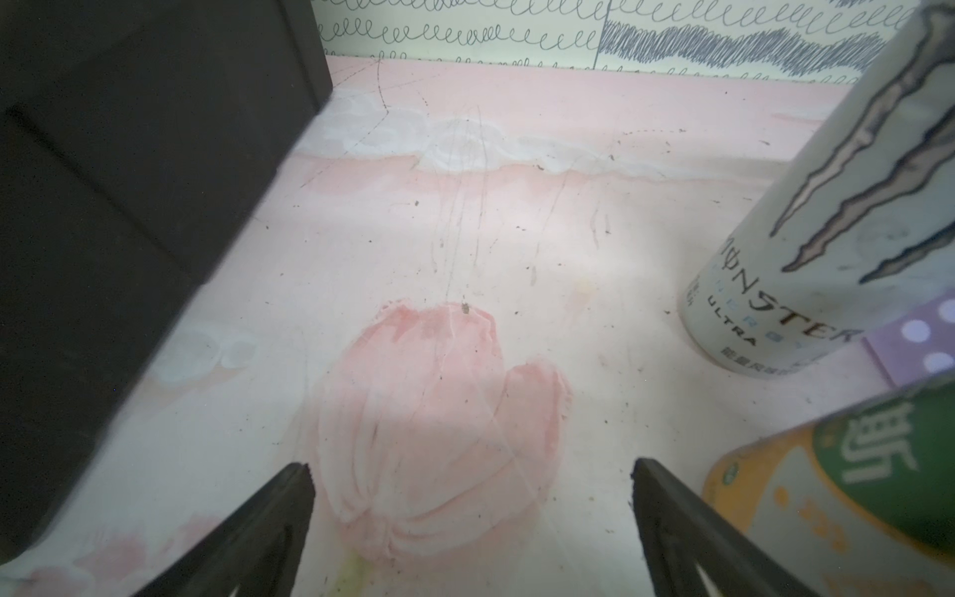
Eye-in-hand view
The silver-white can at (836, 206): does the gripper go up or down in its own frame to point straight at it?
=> up
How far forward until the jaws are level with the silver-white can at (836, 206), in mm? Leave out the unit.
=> 37
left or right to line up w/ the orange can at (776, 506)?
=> right
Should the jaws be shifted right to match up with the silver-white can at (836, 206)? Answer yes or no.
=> yes
